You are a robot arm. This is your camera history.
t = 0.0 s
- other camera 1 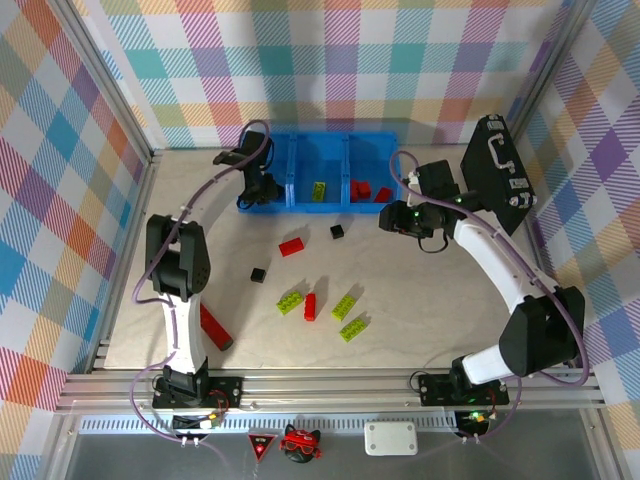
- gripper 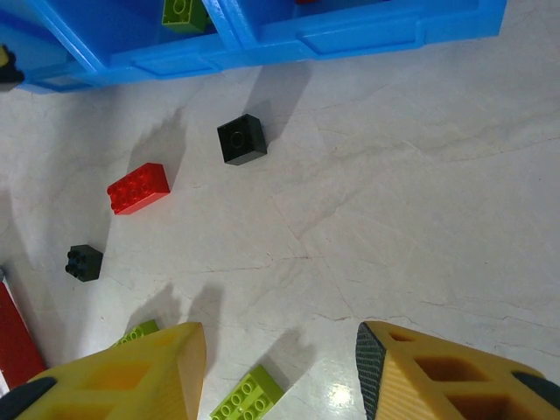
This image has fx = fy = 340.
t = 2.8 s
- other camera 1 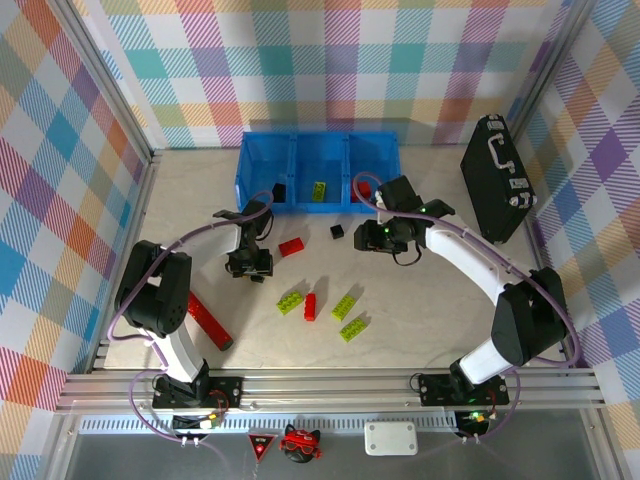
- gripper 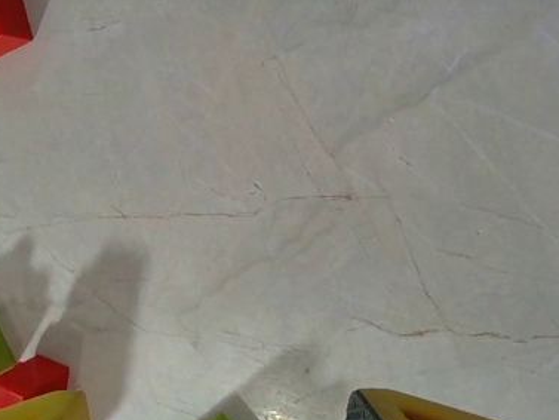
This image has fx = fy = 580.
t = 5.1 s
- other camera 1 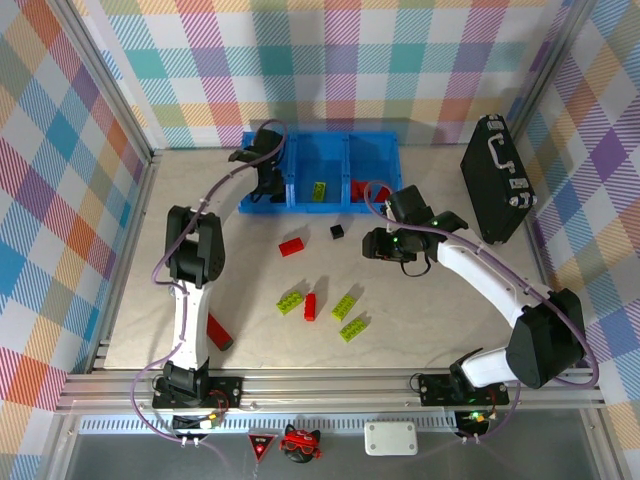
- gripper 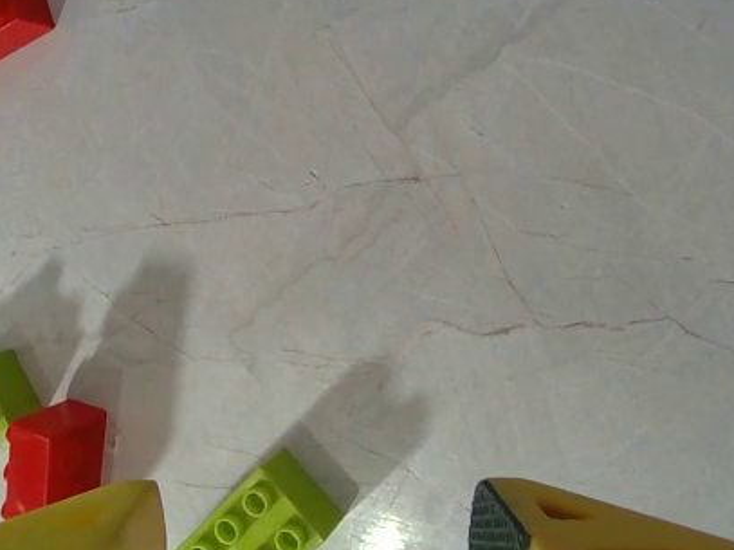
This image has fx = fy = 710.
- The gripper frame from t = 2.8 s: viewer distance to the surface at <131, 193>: 24.2 cm.
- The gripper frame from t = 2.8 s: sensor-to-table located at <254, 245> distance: 22.8 cm.
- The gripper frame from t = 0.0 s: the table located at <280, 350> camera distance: 28.8 cm.
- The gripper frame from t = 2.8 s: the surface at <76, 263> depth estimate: 25.5 cm.
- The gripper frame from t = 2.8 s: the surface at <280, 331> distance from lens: 22.9 cm.
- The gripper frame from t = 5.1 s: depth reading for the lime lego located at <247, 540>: 23.8 cm.
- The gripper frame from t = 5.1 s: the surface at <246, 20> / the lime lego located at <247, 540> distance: 17.6 cm.
